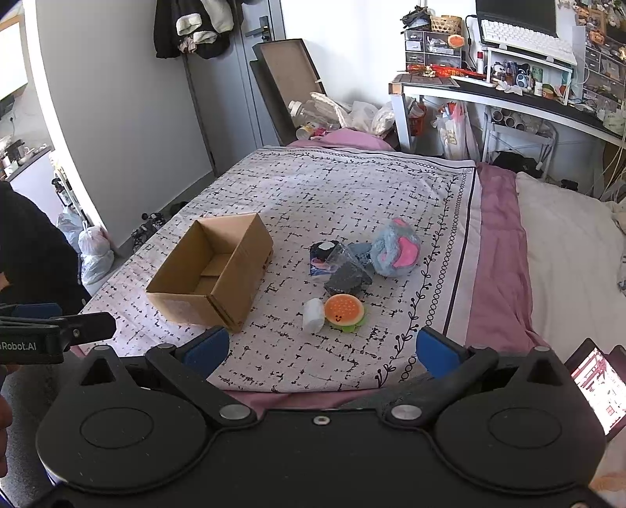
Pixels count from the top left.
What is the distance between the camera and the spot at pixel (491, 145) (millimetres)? Around 1068 mm.
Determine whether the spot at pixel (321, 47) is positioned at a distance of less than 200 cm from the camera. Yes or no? Yes.
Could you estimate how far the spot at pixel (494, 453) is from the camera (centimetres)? 3.8 cm from the camera.
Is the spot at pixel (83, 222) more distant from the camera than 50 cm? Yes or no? Yes.
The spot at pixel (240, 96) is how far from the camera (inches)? It's 57.6 in away.
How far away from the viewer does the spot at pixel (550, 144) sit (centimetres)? 78.3 cm.
